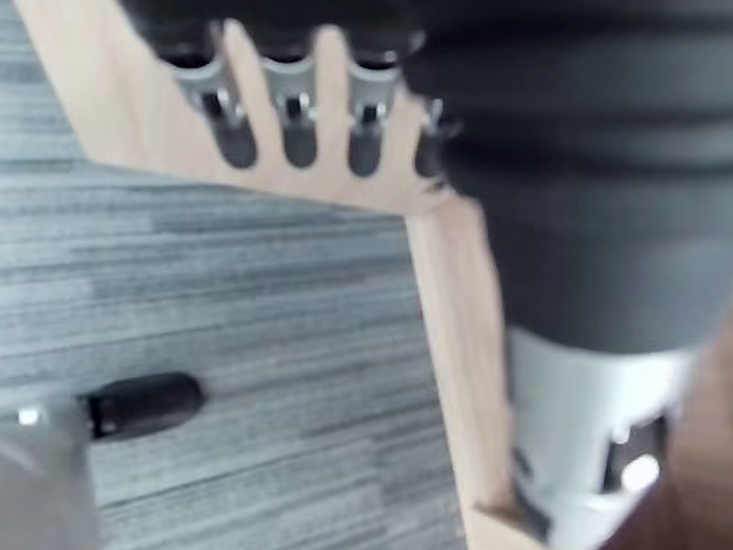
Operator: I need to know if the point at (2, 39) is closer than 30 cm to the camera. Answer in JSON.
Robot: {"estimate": false}
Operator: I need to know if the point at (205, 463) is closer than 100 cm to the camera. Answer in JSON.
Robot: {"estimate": true}
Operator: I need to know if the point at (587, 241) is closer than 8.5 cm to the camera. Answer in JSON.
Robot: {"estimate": true}
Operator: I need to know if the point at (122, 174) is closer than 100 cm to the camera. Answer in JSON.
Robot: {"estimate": true}
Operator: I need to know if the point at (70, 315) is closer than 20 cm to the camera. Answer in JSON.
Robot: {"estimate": false}
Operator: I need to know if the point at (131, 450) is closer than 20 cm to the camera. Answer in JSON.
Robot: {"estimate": false}
